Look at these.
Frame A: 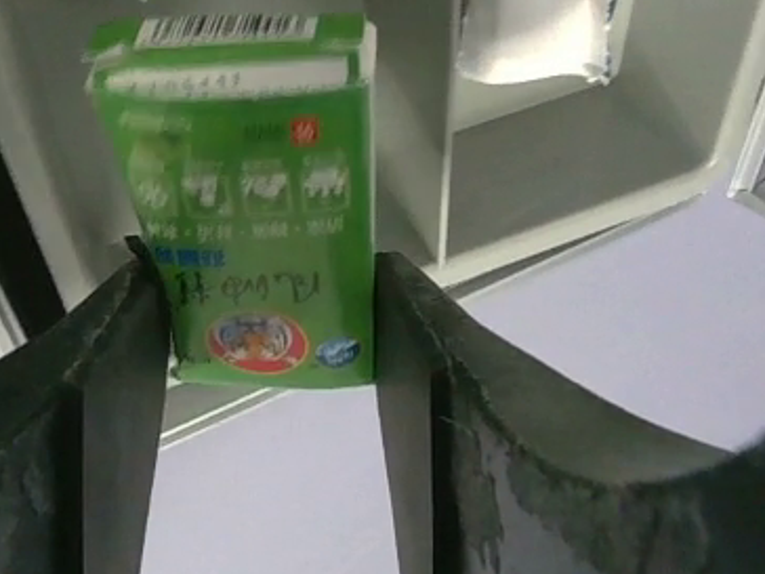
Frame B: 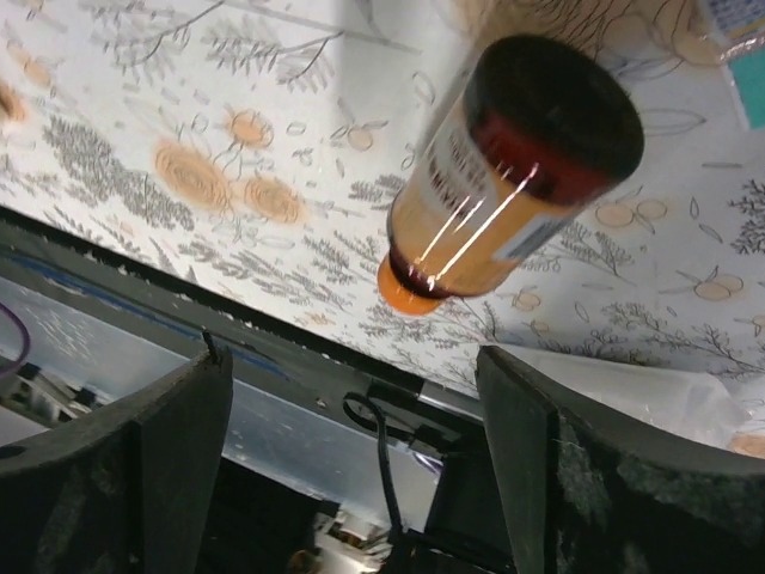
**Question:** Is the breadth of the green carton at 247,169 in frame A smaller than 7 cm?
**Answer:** yes

